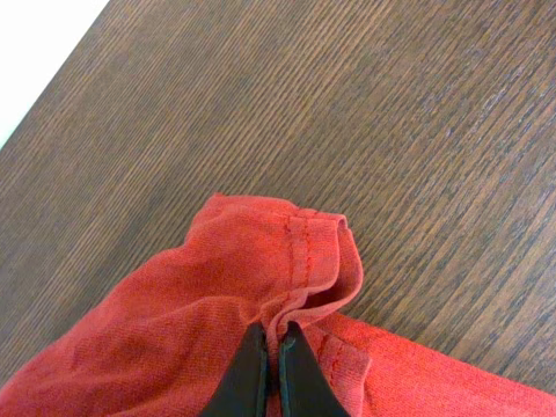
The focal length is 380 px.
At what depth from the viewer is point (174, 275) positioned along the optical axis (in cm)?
14.2

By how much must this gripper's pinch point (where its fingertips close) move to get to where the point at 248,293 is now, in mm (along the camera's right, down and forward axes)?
(-9, -4, 38)

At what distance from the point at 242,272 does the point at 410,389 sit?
0.218ft

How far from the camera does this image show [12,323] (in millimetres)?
189

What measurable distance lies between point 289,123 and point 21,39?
0.502 ft

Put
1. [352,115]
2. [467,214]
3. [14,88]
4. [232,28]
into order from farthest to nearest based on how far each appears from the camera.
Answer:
[14,88] > [232,28] > [352,115] > [467,214]

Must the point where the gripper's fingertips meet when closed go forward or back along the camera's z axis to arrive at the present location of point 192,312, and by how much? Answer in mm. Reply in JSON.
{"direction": "forward", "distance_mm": 38}

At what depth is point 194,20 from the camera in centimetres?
19.4

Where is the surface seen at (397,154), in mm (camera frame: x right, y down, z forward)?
(45, -20, 142)

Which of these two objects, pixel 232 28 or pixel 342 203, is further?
pixel 232 28

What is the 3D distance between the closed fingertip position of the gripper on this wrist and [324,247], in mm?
46

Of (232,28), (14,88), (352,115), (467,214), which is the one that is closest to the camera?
(467,214)

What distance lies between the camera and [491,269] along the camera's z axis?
12.3 cm

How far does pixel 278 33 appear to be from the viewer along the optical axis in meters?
0.174

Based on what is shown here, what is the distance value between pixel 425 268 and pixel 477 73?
7.5cm

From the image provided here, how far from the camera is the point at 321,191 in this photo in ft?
0.490

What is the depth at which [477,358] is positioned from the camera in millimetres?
119

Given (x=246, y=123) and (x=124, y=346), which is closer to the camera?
(x=124, y=346)

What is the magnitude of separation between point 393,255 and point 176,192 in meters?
0.099

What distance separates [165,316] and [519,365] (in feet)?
0.386

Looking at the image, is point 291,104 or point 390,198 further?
point 291,104

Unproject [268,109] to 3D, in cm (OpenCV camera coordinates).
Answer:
(-0.4, -4.4, 16.7)

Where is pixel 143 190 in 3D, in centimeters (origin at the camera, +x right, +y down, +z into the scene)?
(-6.4, -0.9, 18.0)

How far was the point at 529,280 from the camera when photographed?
0.119m

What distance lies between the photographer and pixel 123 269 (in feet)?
0.569

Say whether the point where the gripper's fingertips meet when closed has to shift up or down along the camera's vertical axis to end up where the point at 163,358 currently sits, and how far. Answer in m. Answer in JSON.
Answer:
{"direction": "down", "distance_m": 0.020}

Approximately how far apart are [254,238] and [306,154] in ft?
0.139
